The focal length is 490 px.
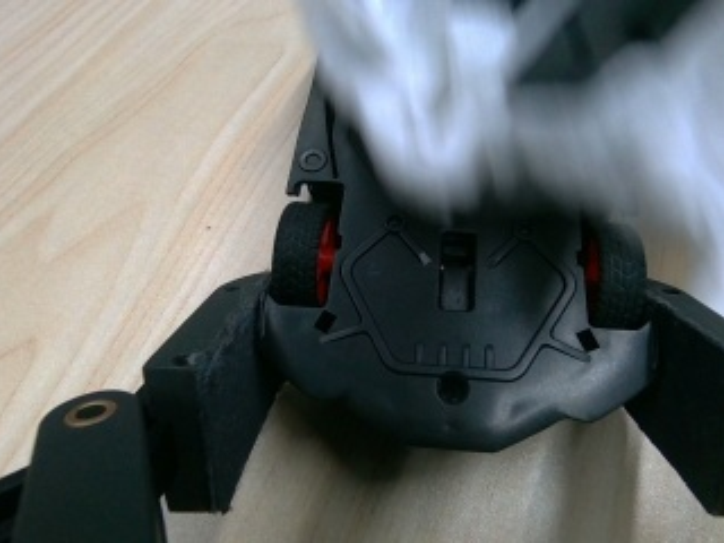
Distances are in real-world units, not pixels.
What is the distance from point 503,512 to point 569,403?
1.44 inches

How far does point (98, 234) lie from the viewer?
0.135 m

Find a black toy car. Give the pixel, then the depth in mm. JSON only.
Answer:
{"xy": [453, 329], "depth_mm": 74}

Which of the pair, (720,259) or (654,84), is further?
(720,259)

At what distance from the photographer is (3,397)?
114 mm

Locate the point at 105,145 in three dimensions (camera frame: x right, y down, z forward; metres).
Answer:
(-0.075, -0.037, 0.151)

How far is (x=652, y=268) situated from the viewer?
0.112 meters

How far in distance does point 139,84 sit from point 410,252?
0.129 metres

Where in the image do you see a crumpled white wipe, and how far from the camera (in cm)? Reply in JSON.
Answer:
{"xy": [600, 125], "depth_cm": 6.3}

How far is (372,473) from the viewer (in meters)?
0.098

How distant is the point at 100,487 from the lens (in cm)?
4.8

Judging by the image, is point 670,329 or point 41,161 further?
point 41,161

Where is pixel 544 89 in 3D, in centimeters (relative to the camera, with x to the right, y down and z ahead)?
(2.5, -2.5, 6.5)

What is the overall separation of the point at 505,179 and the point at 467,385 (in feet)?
0.104

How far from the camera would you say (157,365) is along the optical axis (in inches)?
2.48

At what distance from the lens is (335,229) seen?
88mm

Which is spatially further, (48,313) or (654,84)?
(48,313)

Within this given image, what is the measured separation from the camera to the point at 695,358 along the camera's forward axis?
0.066 meters

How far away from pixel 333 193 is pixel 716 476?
72mm
